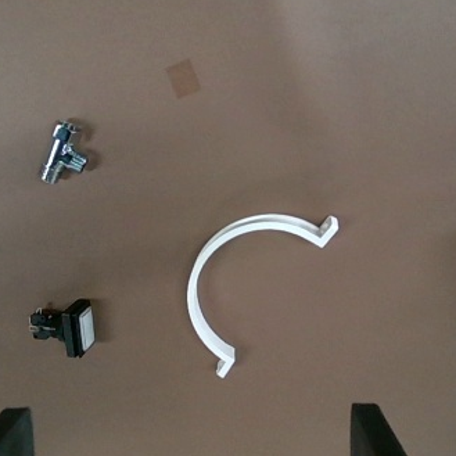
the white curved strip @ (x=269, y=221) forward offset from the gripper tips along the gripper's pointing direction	35 cm
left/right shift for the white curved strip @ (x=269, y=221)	5 cm right
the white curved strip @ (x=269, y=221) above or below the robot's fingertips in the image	above
